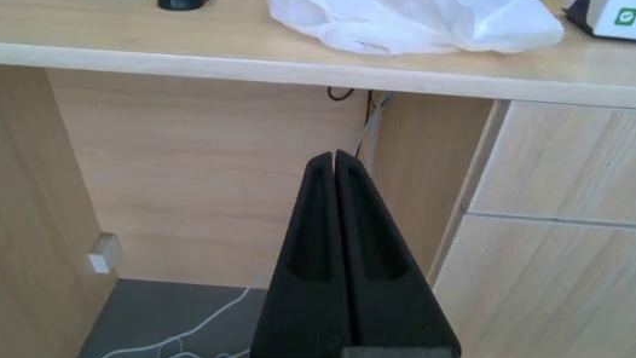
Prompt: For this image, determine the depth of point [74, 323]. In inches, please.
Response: 42.4 in.

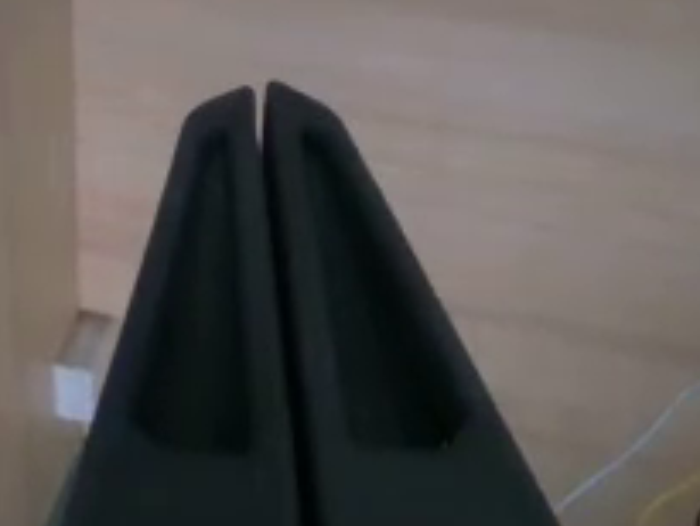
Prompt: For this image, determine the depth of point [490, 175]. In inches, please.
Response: 40.6 in.

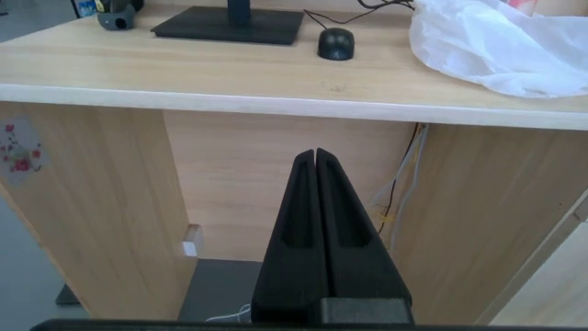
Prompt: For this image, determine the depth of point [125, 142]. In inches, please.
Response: 27.4 in.

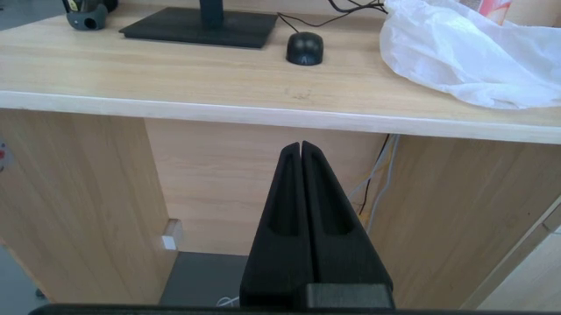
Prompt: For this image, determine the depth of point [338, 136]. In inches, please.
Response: 34.5 in.

